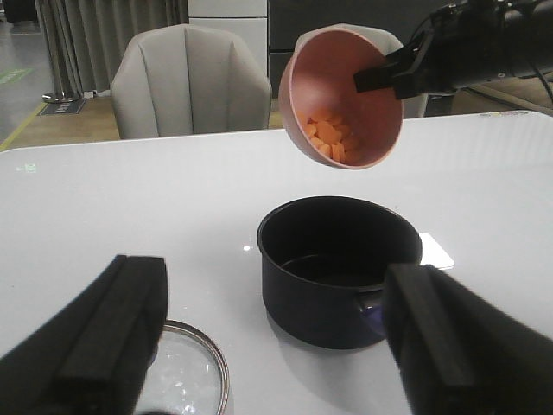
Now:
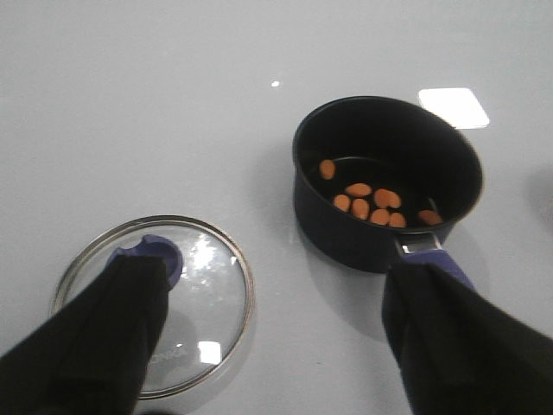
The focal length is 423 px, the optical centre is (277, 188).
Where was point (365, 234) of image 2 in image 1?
[328, 301]
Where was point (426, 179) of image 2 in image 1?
[379, 264]
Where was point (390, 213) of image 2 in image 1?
hidden
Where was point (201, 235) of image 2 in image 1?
[174, 334]
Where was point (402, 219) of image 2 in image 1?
hidden
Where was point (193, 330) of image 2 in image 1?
out of view
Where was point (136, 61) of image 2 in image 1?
[112, 199]
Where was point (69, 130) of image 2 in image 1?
[46, 256]
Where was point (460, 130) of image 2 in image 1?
hidden
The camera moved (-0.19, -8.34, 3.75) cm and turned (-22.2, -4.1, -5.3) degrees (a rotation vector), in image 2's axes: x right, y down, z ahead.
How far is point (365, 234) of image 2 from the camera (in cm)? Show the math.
Match in image 1: (328, 301)
Lens distortion: small
Corrected for the turn = (328, 301) rotated by (22.2, 4.1, 5.3) degrees = (355, 140)
Parallax in y = 140 - 234 = -94 px
Pixels from centre = 140 - 188 = -48 px
Depth = (focal length * move down - pixels from centre * move ahead) / parallax = (423 * (-8.34) - (-48) * 3.75) / (-94) = (-3527.82 - (-180)) / (-94) = -3347.82 / (-94) = 35.6 cm
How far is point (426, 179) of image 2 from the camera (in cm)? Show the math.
Match in image 1: (379, 264)
Lens distortion: small
Corrected for the turn = (379, 264) rotated by (22.2, 4.1, 5.3) degrees = (412, 109)
Parallax in y = 109 - 179 = -70 px
Pixels from centre = 109 - 188 = -79 px
Depth = (focal length * move down - pixels from centre * move ahead) / parallax = (423 * (-8.34) - (-79) * 3.75) / (-70) = (-3527.82 - (-296.25)) / (-70) = -3231.57 / (-70) = 46.2 cm
